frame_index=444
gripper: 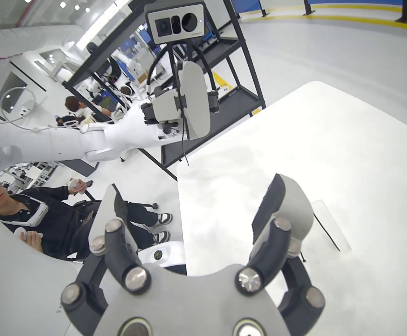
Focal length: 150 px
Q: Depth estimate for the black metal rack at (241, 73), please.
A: 6.0 feet
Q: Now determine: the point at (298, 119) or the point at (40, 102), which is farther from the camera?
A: the point at (40, 102)
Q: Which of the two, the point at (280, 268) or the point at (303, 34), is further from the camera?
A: the point at (303, 34)
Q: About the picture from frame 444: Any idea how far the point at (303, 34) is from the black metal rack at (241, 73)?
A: 3.0 feet
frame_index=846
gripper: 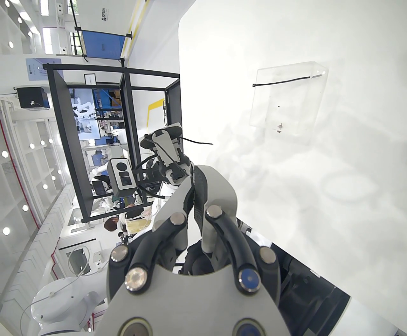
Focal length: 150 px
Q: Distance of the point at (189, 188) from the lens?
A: 0.4 feet
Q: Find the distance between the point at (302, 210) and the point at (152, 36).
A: 9.5 feet
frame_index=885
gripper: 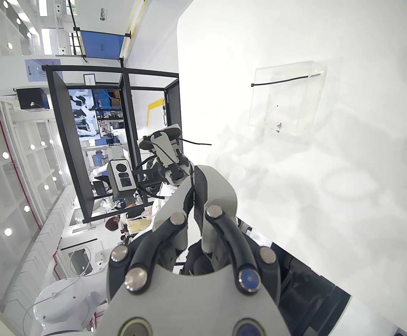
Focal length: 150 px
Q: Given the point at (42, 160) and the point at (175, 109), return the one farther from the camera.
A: the point at (42, 160)
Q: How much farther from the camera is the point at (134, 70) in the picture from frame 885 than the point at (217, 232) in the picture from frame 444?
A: 1.1 feet
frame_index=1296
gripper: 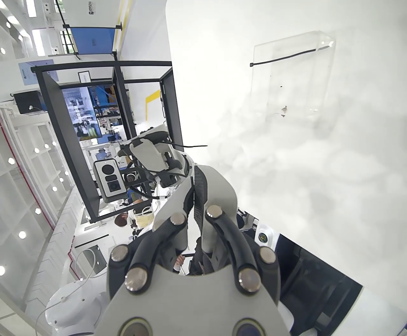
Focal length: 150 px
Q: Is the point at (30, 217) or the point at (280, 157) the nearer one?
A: the point at (280, 157)
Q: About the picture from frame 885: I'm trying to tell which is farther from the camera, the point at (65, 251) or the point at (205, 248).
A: the point at (65, 251)
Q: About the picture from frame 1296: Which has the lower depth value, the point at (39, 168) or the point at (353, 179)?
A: the point at (353, 179)
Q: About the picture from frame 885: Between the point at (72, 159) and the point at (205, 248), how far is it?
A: 3.0 feet
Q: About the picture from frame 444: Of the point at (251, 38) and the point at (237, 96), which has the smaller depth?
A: the point at (237, 96)
